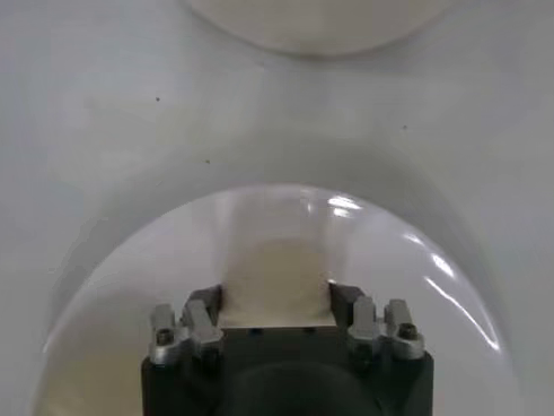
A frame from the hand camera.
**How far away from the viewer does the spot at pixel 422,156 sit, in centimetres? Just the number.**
29.1

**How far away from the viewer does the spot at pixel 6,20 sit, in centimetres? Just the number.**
27.4

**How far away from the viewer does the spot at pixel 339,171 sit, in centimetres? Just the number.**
28.3

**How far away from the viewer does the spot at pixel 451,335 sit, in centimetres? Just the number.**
25.9

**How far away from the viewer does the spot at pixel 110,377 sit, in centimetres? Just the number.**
23.4

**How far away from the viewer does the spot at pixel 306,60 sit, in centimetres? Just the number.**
29.3

